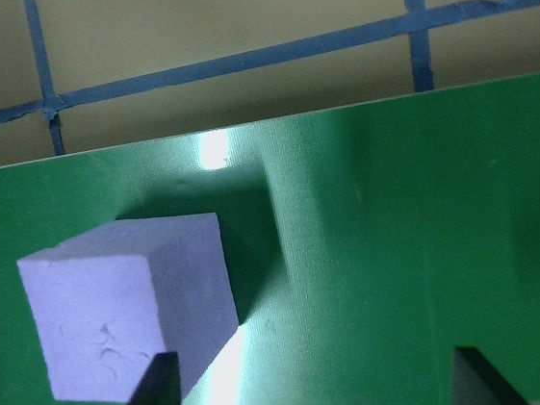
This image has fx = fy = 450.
Estimate the depth separation of point [375, 58] relative to point [382, 149]. Roughly is fine. Tell me briefly.

The extra depth of point [375, 58] over point [382, 149] is 6 cm.

Who's farther from the camera here, point [7, 2] or point [254, 16]? Tell me briefly.

Between point [7, 2] and point [254, 16], the one lying at greater depth is point [7, 2].

Can you tell how far point [4, 215] is from the camera? Roughly is fine. Tell me briefly.

Along the camera's viewing axis, point [4, 215] is 25 cm out.

